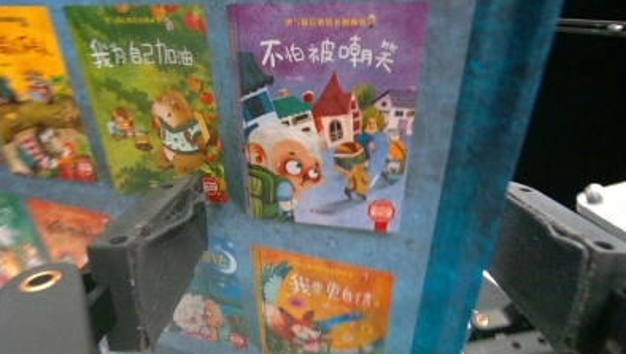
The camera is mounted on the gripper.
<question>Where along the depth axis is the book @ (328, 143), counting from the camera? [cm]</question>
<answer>I'd say 9.9 cm.</answer>
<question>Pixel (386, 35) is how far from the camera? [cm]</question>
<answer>7.2 cm, roughly.</answer>
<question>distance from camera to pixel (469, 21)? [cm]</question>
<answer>It's about 6.7 cm away.</answer>
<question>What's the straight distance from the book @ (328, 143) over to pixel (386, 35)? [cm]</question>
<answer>It comes to 3.6 cm.</answer>
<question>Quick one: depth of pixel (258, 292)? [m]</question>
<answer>Maybe 0.114 m.</answer>
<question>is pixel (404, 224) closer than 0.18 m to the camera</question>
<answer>Yes</answer>
